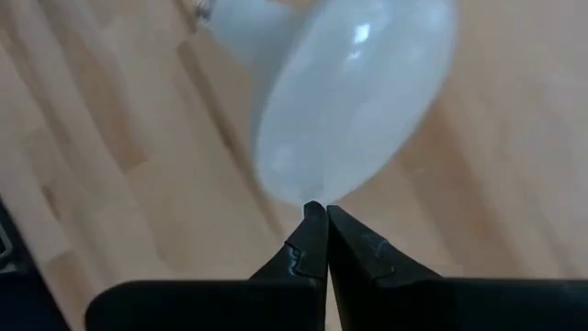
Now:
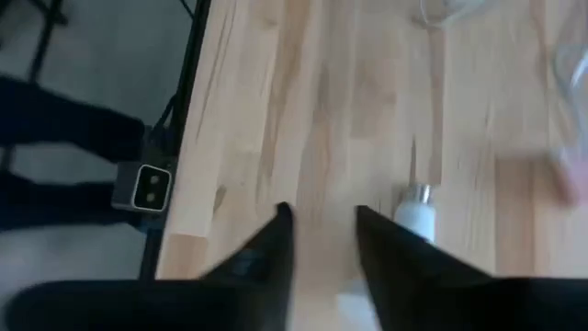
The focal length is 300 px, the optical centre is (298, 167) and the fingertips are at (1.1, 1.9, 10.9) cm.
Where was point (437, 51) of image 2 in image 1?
out of view
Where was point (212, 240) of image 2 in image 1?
[76, 245]
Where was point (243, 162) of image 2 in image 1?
[39, 143]
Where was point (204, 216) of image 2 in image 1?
[54, 228]
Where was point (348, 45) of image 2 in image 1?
out of view
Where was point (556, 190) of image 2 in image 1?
out of view
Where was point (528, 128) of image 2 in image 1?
out of view
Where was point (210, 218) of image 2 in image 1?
[59, 226]
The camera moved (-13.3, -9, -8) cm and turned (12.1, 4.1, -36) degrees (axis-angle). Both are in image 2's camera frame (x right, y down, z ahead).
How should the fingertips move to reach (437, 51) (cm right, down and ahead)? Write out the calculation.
In image 1: out of view, so can't triangulate
Depth by eye ≈ 29.7 cm
Right of the camera = (x - centre x) · depth / focal length = (437 - 298) · 29.7 / 300 = 13.8 cm
Down from the camera = (y - centre y) · depth / focal length = (51 - 167) · 29.7 / 300 = -11.5 cm
Offset = (right, down, depth) - fingertips = (13.8, -11.5, 29.7) - (1.1, 1.9, 10.9) = (12.7, -13.4, 18.8) cm
Would the fingertips close on that exact spot? no
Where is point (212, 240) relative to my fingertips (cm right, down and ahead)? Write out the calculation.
In image 1: (76, 245)
Lens distortion: small
Corrected for the turn = (76, 245) rotated by (-12.1, -4.1, 36) degrees = (11, 148)
Parallax in x = 11 - 212 = -201 px
Pixels from centre = 11 - 298 = -287 px
Depth = (focal length · move right - pixels from centre · move ahead) / parallax = (300 · (-13.3) - (-287) · (-8)) / (-201) = (-3990 - 2296) / (-201) = -6286 / (-201) = 31.3 cm
Right of the camera = (x - centre x) · depth / focal length = (212 - 298) · 31.3 / 300 = -9.0 cm
Down from the camera = (y - centre y) · depth / focal length = (240 - 167) · 31.3 / 300 = 7.6 cm
Offset = (right, down, depth) - fingertips = (-9.0, 7.6, 31.3) - (1.1, 1.9, 10.9) = (-10.1, 5.7, 20.4) cm
Would the fingertips close on that exact spot? no
